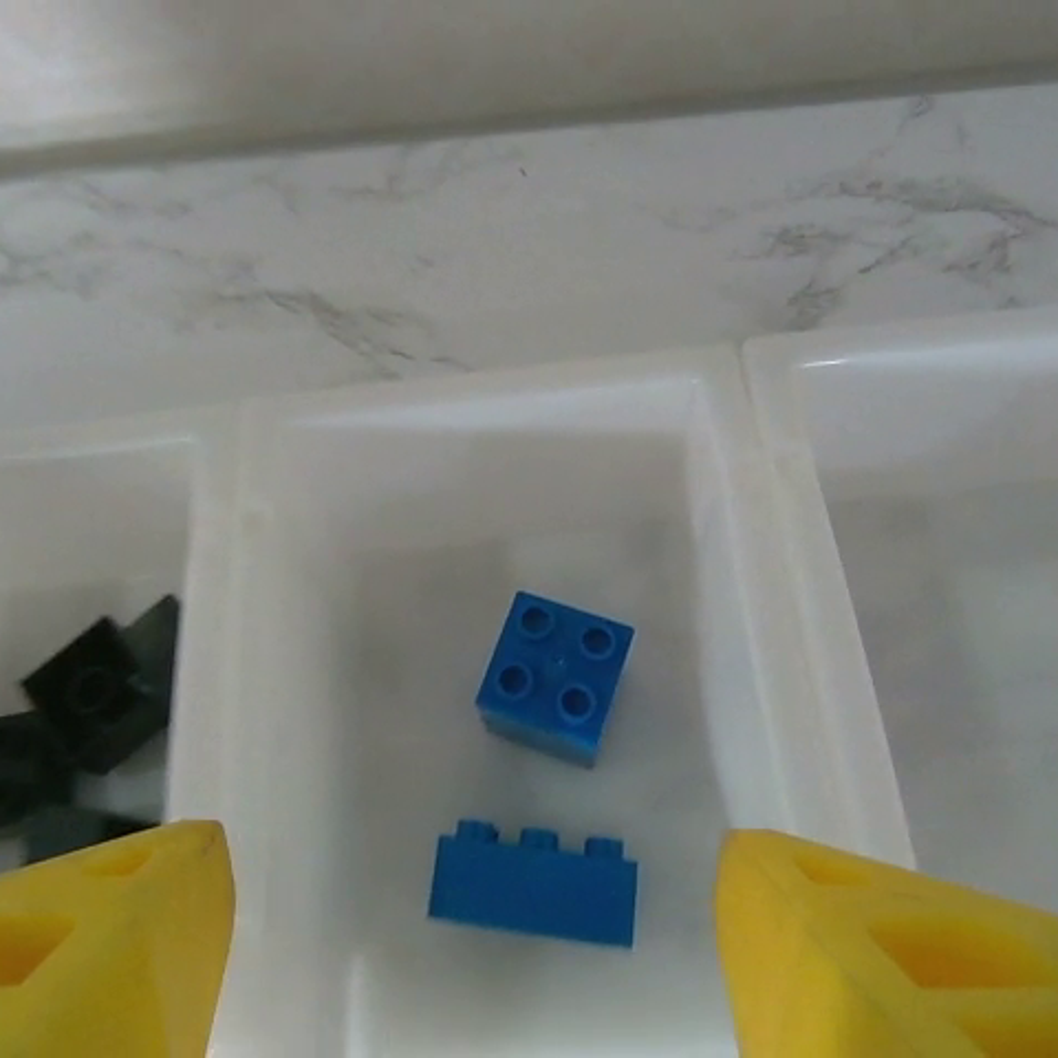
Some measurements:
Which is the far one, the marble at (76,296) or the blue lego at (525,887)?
the marble
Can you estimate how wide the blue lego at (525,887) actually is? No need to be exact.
23 millimeters
